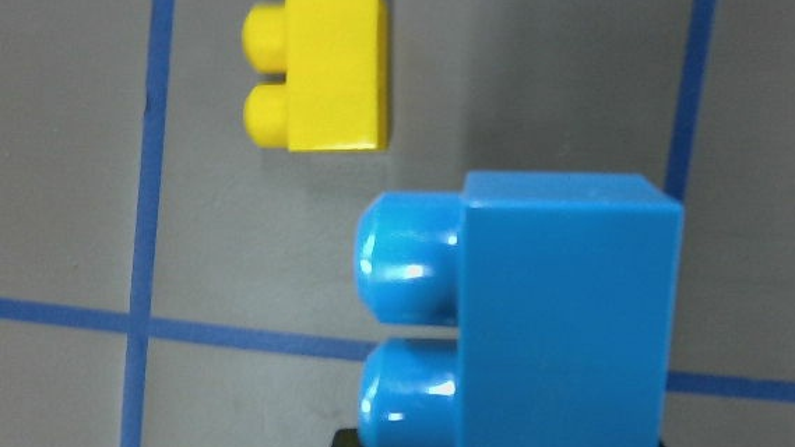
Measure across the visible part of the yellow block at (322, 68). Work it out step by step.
Actual size ≈ 6.0 cm
Opposite edges: (258, 70), (386, 68)
Apparent size = √((386 - 258)² + (70 - 68)²) = 128 px
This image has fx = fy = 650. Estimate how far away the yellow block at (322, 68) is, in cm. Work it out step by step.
Distance from the camera = focal length × actual size / apparent size = 650 × 6.0 / 128 = 30.5 cm
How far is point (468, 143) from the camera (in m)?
0.305
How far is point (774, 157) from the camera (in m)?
0.305
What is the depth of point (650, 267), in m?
0.113
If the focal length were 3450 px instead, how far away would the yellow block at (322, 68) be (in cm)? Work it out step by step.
Distance from the camera = focal length × actual size / apparent size = 3450 × 6.0 / 128 = 161.7 cm
